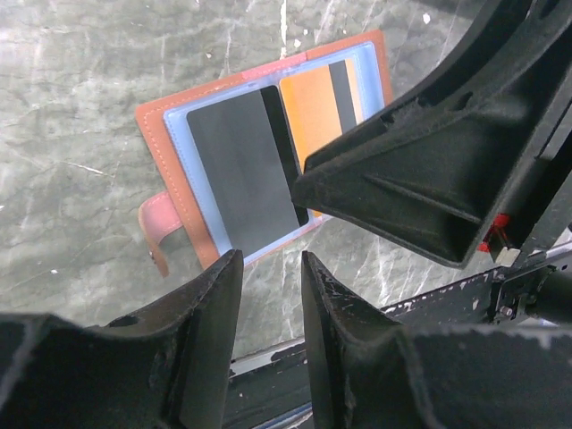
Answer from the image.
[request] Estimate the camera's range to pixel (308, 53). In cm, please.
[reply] Approx. 20.4 cm
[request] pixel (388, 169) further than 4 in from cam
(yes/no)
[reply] Yes
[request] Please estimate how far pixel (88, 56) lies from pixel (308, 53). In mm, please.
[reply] Approx. 116 mm
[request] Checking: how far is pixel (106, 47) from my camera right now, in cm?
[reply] Approx. 15.3 cm
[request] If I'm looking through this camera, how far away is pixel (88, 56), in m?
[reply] Approx. 0.150 m
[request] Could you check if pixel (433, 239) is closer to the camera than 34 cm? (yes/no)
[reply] Yes
